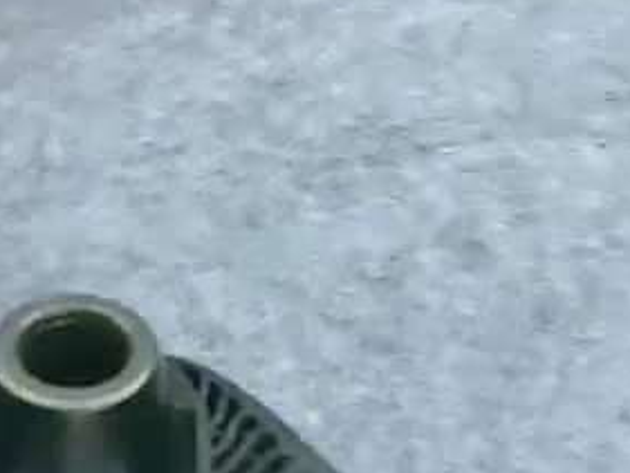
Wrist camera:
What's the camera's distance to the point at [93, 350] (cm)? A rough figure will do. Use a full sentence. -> Relative to the camera, the point at [93, 350] sits at a depth of 12 cm.
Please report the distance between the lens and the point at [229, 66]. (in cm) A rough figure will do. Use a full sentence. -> From where the picture was taken, the point at [229, 66] is about 22 cm away.
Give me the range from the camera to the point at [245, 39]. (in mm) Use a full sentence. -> The point at [245, 39] has a depth from the camera of 228 mm.
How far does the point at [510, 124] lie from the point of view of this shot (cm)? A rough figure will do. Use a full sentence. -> The range from the camera to the point at [510, 124] is 22 cm.
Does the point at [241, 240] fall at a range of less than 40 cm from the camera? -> yes
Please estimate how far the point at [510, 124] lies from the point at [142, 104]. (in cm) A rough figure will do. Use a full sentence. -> Measured in 3D, the distance from the point at [510, 124] to the point at [142, 104] is 8 cm.
